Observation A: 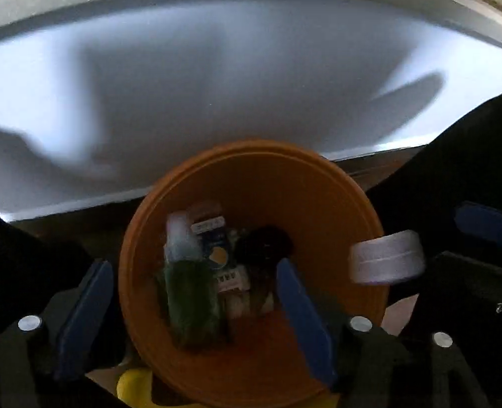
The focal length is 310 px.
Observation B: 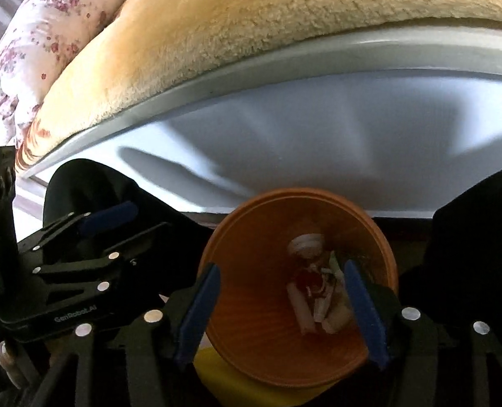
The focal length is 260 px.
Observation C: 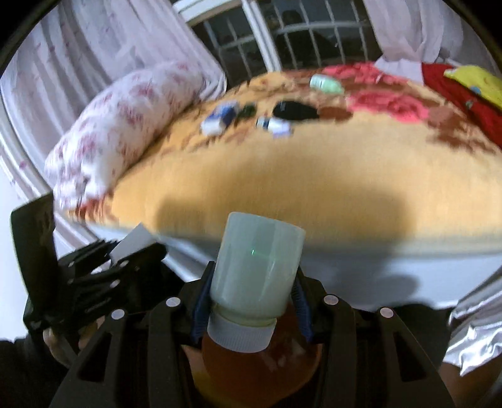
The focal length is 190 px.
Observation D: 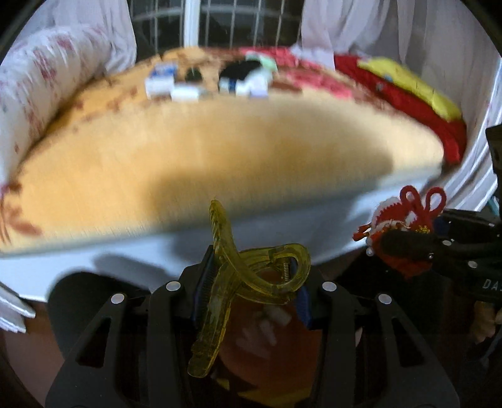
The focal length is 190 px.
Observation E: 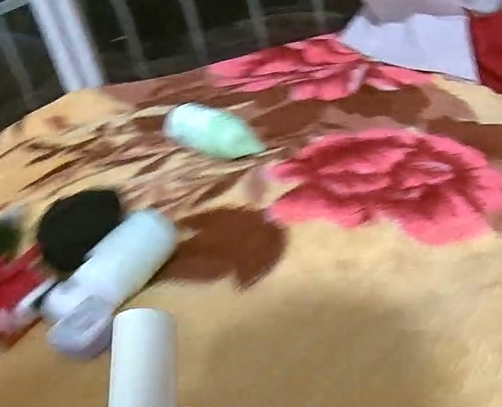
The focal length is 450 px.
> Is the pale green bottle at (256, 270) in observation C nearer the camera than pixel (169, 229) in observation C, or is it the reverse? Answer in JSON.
{"estimate": "pale green bottle at (256, 270) in observation C"}
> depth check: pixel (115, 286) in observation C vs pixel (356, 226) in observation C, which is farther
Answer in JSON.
{"estimate": "pixel (356, 226) in observation C"}
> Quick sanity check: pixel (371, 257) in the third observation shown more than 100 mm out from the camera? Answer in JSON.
{"estimate": true}
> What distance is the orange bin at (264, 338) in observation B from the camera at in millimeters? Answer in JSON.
{"estimate_mm": 357}
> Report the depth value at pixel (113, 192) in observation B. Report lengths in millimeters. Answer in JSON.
{"estimate_mm": 284}
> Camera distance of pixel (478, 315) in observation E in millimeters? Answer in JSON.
{"estimate_mm": 207}
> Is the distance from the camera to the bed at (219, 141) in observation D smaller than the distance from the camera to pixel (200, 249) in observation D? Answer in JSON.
{"estimate": true}
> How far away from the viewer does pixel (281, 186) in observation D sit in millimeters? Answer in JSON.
{"estimate_mm": 172}
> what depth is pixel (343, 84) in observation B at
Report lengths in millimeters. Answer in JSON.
{"estimate_mm": 154}
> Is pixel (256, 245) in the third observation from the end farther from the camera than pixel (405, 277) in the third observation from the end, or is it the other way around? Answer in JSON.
{"estimate": "pixel (405, 277) in the third observation from the end"}
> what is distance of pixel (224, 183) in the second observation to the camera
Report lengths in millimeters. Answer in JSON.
{"estimate_mm": 406}
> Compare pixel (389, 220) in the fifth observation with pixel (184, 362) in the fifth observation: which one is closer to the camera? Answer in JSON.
{"estimate": "pixel (184, 362) in the fifth observation"}
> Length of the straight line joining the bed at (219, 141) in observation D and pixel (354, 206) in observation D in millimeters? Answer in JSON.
{"estimate_mm": 270}
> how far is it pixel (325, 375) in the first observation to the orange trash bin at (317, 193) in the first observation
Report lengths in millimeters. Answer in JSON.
{"estimate_mm": 261}
